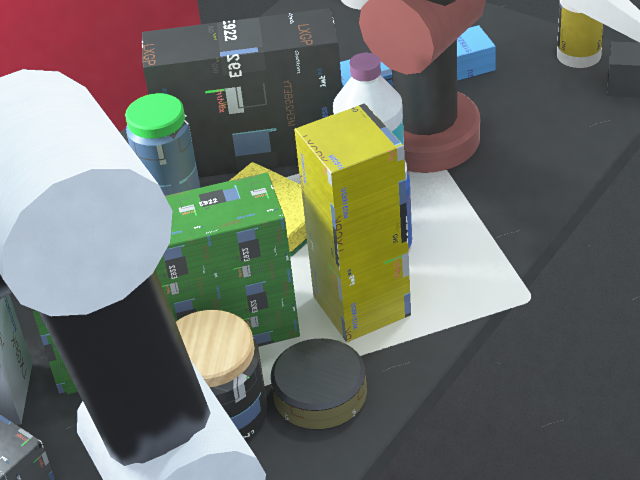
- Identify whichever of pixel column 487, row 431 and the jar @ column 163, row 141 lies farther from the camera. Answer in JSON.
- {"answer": "pixel column 487, row 431"}
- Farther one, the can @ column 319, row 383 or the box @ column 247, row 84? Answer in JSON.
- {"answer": "box"}
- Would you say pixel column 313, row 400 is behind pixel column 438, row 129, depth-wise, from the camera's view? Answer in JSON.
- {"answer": false}
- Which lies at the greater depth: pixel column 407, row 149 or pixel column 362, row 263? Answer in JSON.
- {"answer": "pixel column 407, row 149"}
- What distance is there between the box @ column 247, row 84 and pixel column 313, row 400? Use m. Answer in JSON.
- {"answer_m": 0.37}
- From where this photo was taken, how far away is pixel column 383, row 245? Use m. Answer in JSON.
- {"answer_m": 1.20}
